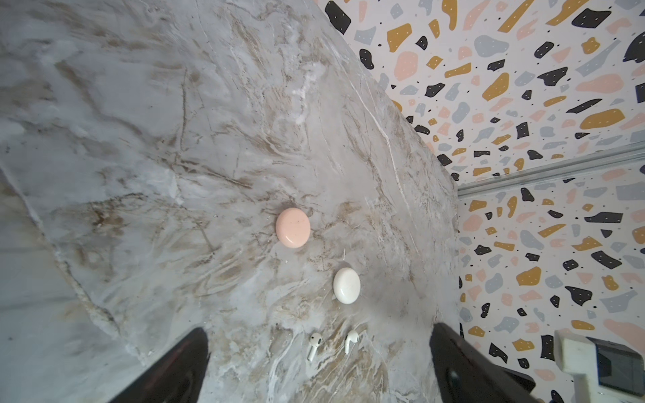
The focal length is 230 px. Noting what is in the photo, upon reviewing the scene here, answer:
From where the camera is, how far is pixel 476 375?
69mm

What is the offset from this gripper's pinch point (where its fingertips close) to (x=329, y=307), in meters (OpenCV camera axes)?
(0.018, 0.079, 0.239)

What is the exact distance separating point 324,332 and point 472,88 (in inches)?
23.02

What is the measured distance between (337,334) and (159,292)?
0.24 meters

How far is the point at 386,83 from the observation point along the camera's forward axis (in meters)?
0.56

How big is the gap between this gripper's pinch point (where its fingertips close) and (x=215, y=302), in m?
0.18

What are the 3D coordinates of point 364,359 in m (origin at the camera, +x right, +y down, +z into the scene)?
(0.075, 0.222, 0.365)

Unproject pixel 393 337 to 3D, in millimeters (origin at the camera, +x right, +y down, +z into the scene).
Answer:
(141, 217, 422)

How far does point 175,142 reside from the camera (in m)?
0.23

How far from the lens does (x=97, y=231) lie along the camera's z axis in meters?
0.19

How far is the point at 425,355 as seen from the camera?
0.48 meters

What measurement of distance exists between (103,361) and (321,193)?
0.936 feet

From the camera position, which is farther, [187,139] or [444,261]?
[444,261]

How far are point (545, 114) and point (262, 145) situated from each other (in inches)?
26.19

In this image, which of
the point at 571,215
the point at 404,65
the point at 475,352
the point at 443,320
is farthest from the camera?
the point at 571,215

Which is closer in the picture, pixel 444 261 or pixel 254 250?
pixel 254 250

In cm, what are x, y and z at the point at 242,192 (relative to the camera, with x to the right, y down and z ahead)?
(-9.1, -2.2, 27.3)

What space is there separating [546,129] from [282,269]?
0.72 metres

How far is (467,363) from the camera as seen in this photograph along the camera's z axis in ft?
0.24

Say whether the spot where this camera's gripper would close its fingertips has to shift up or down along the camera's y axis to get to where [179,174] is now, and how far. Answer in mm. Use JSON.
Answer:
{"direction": "up", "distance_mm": 88}

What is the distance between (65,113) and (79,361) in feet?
0.60

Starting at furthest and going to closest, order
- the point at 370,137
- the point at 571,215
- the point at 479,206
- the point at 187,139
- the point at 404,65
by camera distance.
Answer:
1. the point at 479,206
2. the point at 571,215
3. the point at 404,65
4. the point at 370,137
5. the point at 187,139

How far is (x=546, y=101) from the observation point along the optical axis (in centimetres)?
50.7

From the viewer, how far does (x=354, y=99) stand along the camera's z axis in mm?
457

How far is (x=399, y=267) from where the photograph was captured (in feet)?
1.54

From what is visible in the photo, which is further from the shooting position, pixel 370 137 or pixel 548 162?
pixel 548 162

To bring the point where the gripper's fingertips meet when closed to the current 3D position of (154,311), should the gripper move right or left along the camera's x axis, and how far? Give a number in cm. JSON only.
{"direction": "left", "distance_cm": 14.6}
